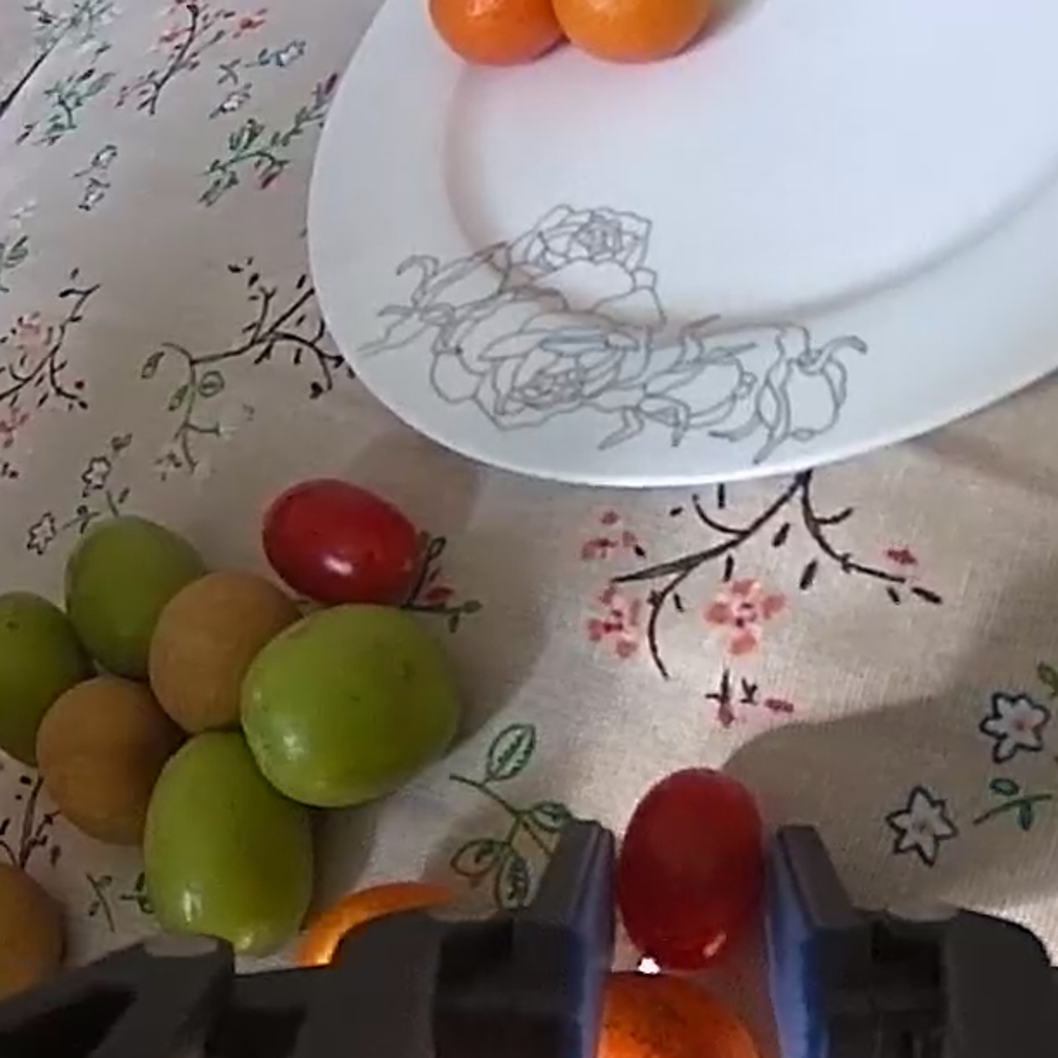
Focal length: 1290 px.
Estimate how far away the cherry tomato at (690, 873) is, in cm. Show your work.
Real span ≈ 2.3 cm
Edge pixels: (683, 970), (698, 770)
Apparent span = √((698 - 683)² + (970 - 770)²) = 201 px
Distance = focal length × real span / apparent span = 1290 × 2.3 / 201 = 14.8 cm
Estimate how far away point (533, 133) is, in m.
0.247
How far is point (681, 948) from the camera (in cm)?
14.2
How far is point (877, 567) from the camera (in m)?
0.183
